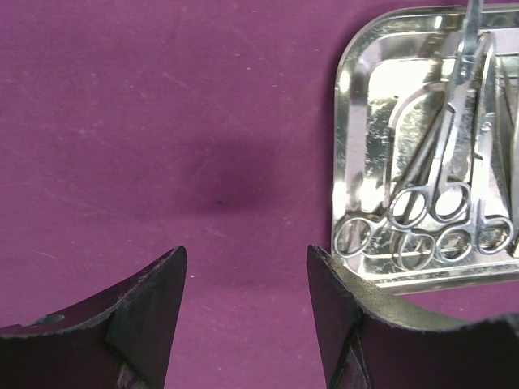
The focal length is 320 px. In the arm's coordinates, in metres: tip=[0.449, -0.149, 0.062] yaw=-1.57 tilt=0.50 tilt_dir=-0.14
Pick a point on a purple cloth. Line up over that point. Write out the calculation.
Purple cloth: pixel (166, 123)
Spot straight below the gripper: (244, 214)
Error right in the picture ~ -0.040 m
Error up in the picture ~ 0.053 m
Picture right, in the arm's axes = (cos(yaw), sin(yaw)) = (cos(-1.57), sin(-1.57)) = (0.001, -1.000)
Picture up, in the arm's axes = (-sin(yaw), cos(yaw)) = (1.000, 0.001)
Move = error right * picture right + error up * picture up = -0.040 * (0.001, -1.000) + 0.053 * (1.000, 0.001) = (0.053, 0.040) m
Target = tip + move = (0.449, -0.149) + (0.053, 0.040) = (0.502, -0.109) m
Distance to move = sqrt(0.053**2 + 0.040**2) = 0.066 m
Lined up before the move (within 0.02 m)? 0.066 >= 0.02, so no
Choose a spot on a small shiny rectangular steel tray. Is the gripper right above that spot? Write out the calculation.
Small shiny rectangular steel tray: pixel (388, 62)
Spot straight below the gripper: (244, 214)
Error right in the picture ~ 0.074 m
Error up in the picture ~ 0.084 m
Picture right, in the arm's axes = (cos(yaw), sin(yaw)) = (cos(-1.57), sin(-1.57)) = (0.001, -1.000)
Picture up, in the arm's axes = (-sin(yaw), cos(yaw)) = (1.000, 0.001)
Move = error right * picture right + error up * picture up = 0.074 * (0.001, -1.000) + 0.084 * (1.000, 0.001) = (0.084, -0.074) m
Target = tip + move = (0.449, -0.149) + (0.084, -0.074) = (0.533, -0.223) m
Distance to move = sqrt(0.084**2 + (-0.074)**2) = 0.112 m
Lined up (within 0.02 m)? 0.112 >= 0.02, so no
